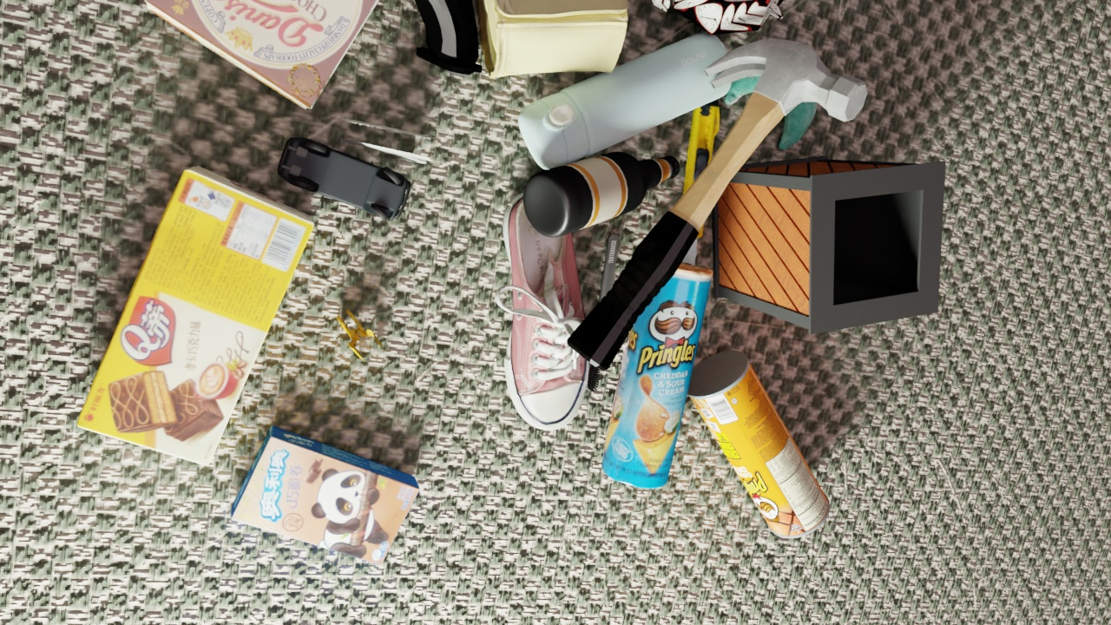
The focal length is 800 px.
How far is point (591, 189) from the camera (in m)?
0.719
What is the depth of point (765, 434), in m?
0.843
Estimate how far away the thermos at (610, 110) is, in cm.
74.7
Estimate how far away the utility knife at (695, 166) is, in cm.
82.4
